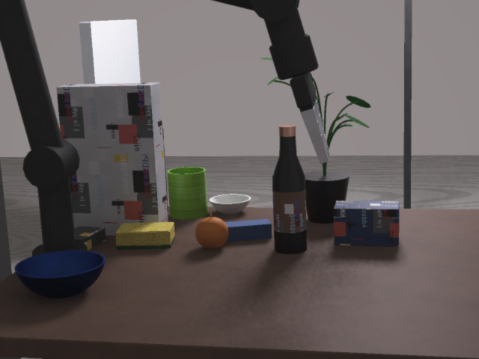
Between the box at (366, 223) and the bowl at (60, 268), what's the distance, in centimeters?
55 centimeters.
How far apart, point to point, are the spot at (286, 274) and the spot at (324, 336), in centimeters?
26 centimeters.
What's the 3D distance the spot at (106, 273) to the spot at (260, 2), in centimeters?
53 centimeters.
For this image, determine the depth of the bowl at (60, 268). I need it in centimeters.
133 centimeters.
